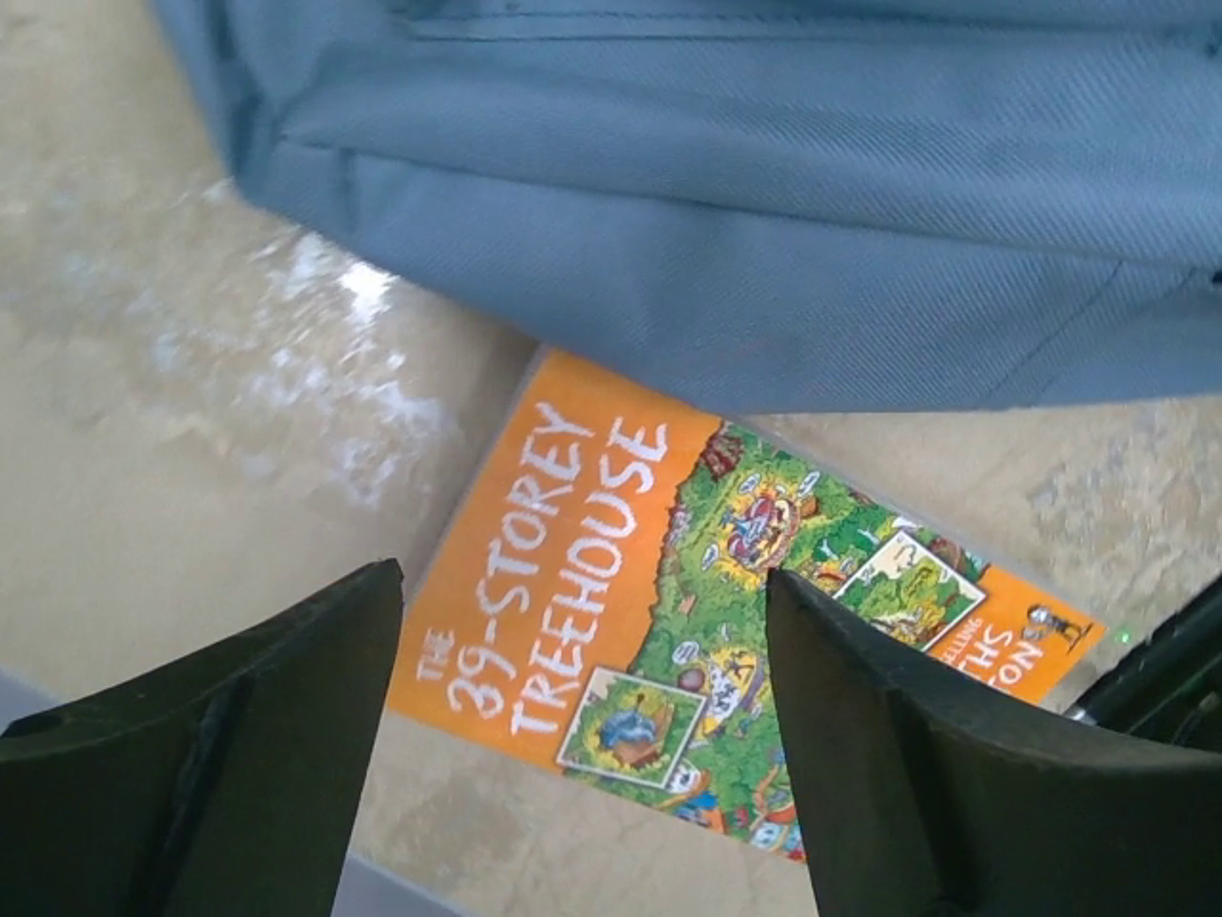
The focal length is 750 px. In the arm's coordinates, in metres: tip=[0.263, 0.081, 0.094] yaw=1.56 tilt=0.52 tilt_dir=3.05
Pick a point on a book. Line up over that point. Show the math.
Book: pixel (583, 631)
Spot straight below the gripper: (581, 481)
Gap right in the image ≈ 0.001 m
Gap up in the image ≈ -0.049 m
Image right, in the arm's axes = (cos(yaw), sin(yaw)) = (cos(1.56), sin(1.56)) = (0.011, 1.000)
Image up, in the arm's axes = (-sin(yaw), cos(yaw)) = (-1.000, 0.011)
Move = gap right × image right + gap up × image up = 0.001 × (0.011, 1.000) + (-0.049) × (-1.000, 0.011) = (0.049, 0.000) m
Goal = tip + move = (0.263, 0.081) + (0.049, 0.000) = (0.312, 0.081) m
Distance to move = √(0.049² + 0.000²) = 0.049 m
Already lined up (within 0.02 m)? 0.049 ≥ 0.02, so no
